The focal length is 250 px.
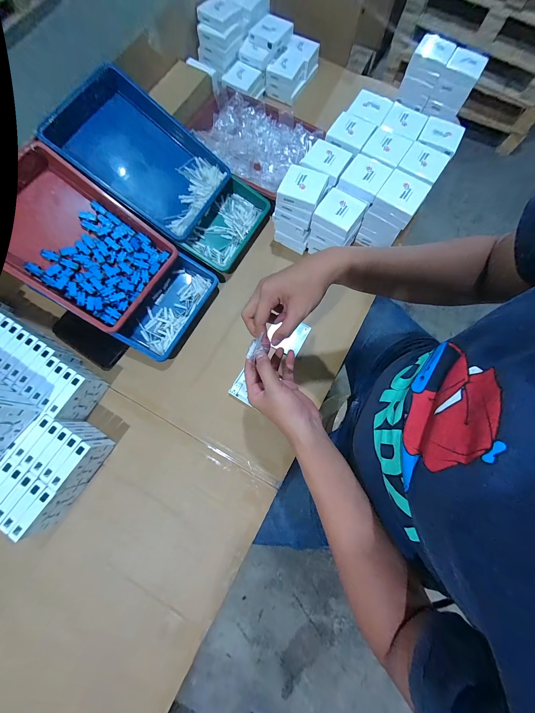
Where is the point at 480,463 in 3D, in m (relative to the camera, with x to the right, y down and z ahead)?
(0.158, 0.079, 0.186)

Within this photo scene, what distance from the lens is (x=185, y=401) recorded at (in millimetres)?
557

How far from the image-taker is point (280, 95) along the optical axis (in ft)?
2.446

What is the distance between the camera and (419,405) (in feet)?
0.935

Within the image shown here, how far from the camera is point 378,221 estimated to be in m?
0.572

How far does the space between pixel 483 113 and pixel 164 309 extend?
2.279m

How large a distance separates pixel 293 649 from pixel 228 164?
1792 mm

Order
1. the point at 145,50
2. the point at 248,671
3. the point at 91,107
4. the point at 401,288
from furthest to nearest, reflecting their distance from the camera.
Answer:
the point at 248,671, the point at 145,50, the point at 91,107, the point at 401,288

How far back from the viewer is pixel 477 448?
19.3 centimetres

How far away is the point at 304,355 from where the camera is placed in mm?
582

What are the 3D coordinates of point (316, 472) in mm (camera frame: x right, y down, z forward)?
(64, 150, 326)

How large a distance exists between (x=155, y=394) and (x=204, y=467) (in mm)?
191

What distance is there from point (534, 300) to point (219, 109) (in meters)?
0.866

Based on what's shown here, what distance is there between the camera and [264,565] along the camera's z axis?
1101 mm

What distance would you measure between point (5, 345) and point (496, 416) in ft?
2.424

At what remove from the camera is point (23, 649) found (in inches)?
18.97

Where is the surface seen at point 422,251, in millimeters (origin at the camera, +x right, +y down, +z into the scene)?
(218, -147, 353)

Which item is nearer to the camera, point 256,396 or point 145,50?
point 256,396

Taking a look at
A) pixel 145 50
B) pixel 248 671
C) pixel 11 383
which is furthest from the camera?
pixel 248 671

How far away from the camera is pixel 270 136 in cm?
67.6

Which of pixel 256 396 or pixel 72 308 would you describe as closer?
pixel 256 396

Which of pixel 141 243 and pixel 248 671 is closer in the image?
pixel 141 243

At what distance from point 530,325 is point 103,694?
94.9 centimetres
